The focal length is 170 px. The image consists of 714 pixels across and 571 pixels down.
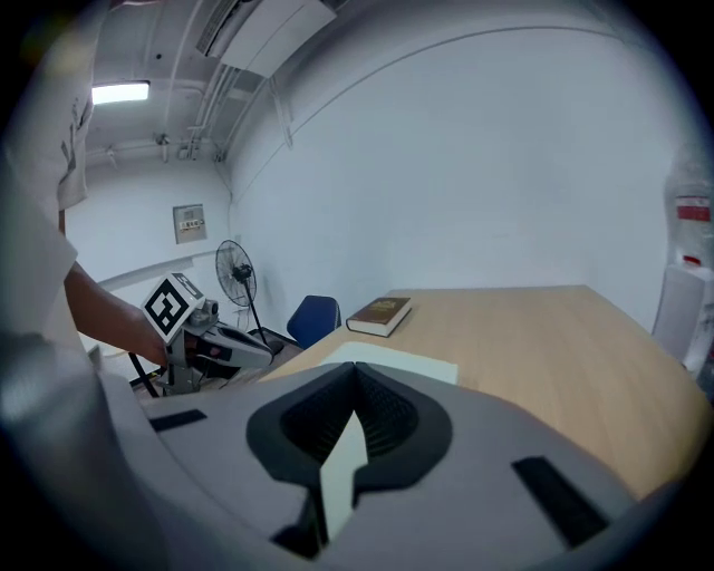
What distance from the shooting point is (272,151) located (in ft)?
4.31

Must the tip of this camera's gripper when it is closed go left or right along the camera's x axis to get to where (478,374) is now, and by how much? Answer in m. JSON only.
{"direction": "right", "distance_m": 0.242}

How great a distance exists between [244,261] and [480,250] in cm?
213.1

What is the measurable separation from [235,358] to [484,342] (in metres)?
0.51

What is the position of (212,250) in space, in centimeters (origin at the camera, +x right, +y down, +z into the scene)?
(-217.5, -47.9, 202.7)

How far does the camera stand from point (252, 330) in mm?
2508

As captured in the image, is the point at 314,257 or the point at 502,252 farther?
the point at 314,257

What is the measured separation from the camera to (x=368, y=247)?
1.01 m

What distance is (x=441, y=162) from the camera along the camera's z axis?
0.65 m

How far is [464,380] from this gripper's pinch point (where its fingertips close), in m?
0.29

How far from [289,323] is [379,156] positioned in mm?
1101

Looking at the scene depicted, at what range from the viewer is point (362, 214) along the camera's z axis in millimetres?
982

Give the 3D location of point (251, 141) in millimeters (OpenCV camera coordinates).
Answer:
(-1319, -1745, 1499)

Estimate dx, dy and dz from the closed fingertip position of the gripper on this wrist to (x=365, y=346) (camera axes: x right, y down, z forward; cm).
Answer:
(2.2, 9.3, 26.6)

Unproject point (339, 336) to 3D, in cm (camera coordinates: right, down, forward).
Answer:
(-6.4, 18.2, 55.1)

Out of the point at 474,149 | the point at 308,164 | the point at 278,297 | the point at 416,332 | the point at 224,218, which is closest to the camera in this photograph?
the point at 416,332

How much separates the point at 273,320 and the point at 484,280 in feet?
7.91

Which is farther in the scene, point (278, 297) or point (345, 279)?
point (278, 297)

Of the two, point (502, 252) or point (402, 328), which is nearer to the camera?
point (402, 328)

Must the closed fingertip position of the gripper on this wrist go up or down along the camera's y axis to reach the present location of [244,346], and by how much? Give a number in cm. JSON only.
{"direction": "down", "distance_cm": 3.8}

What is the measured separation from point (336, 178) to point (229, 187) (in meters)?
2.37

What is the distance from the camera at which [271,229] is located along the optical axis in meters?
1.61

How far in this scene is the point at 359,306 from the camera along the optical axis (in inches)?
46.81

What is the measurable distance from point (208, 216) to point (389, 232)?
8.962 feet

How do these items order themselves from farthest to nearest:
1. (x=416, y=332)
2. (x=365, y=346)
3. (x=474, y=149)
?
1. (x=474, y=149)
2. (x=416, y=332)
3. (x=365, y=346)

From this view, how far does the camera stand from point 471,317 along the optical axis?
1.574 ft

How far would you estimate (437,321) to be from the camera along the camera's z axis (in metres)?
0.51
